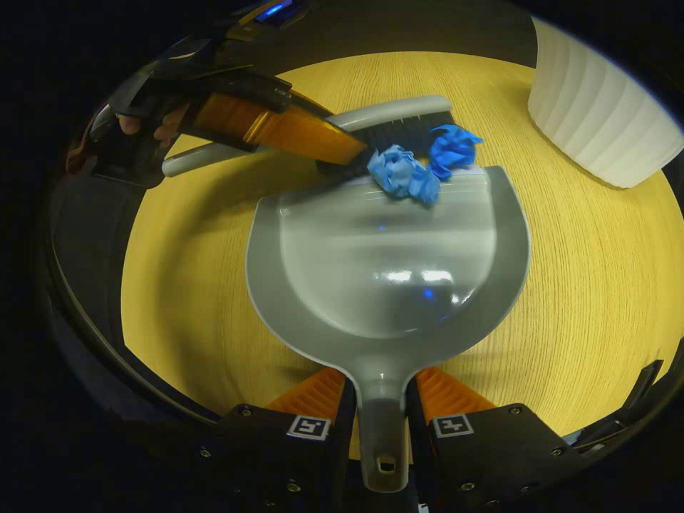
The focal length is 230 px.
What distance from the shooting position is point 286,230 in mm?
197

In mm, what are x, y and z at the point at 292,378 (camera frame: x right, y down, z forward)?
(-47, 116, 166)

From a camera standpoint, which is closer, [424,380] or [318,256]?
[424,380]

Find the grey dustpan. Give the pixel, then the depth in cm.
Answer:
(384, 256), 16.7 cm

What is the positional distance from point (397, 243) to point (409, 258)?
1.6 centimetres

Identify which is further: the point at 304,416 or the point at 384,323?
the point at 384,323

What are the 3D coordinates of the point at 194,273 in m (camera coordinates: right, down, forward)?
(-0.177, 0.021, 0.228)

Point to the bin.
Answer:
(597,121)

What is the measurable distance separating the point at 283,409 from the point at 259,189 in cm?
21.9

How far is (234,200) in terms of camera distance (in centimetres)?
23.0

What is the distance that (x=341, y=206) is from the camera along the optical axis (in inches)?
7.19

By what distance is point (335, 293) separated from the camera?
0.573ft

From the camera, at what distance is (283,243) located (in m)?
0.195

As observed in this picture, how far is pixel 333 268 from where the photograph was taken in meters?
0.179

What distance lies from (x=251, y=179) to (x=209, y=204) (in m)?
0.072

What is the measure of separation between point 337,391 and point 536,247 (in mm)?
177

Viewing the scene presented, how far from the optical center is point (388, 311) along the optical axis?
0.518ft

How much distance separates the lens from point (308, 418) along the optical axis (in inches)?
2.87
